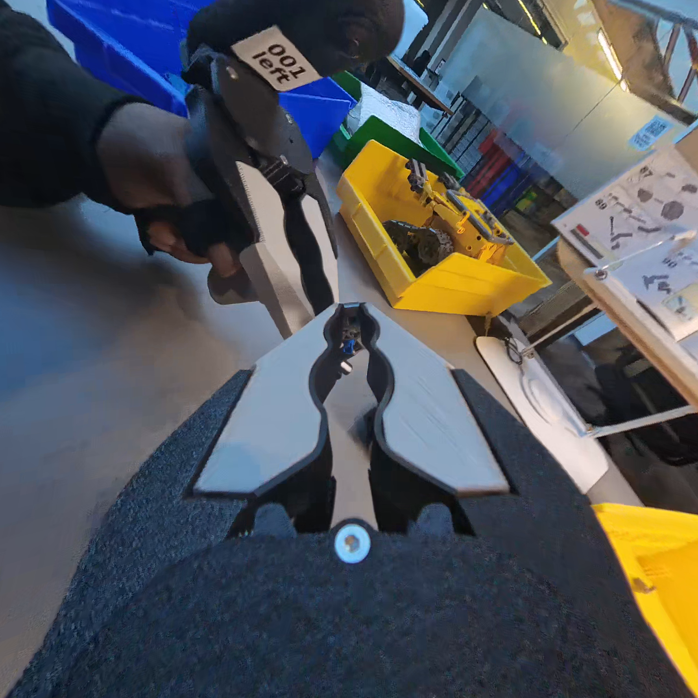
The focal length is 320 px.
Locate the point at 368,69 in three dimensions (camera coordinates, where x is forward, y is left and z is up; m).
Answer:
(3.272, -0.205, 2.984)

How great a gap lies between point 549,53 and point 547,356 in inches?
156.49

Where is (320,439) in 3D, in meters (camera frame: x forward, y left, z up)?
(0.074, 0.007, -0.021)

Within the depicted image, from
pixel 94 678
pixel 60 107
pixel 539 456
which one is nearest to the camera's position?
pixel 94 678

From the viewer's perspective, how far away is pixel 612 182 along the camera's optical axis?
0.349 m

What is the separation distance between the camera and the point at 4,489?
13.7 centimetres

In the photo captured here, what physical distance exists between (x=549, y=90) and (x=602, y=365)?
400.2cm

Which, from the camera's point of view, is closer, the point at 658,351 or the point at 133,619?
the point at 133,619

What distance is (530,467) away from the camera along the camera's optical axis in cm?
6.8

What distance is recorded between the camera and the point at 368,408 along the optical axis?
0.273 metres

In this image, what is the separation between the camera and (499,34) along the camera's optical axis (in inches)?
166.15

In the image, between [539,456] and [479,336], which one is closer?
[539,456]

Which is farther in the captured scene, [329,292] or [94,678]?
[329,292]

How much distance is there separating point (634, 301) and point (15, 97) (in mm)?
508

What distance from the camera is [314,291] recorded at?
0.185m

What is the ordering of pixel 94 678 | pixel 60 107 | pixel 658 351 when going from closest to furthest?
pixel 94 678 < pixel 60 107 < pixel 658 351

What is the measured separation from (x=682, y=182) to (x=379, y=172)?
0.345 m

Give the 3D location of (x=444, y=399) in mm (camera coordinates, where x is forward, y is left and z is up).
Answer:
(85, -26, -13)

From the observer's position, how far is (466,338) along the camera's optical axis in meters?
0.449

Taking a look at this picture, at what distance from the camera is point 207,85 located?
0.509ft

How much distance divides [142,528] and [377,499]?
19.0cm

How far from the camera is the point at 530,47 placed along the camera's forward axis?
391.5cm
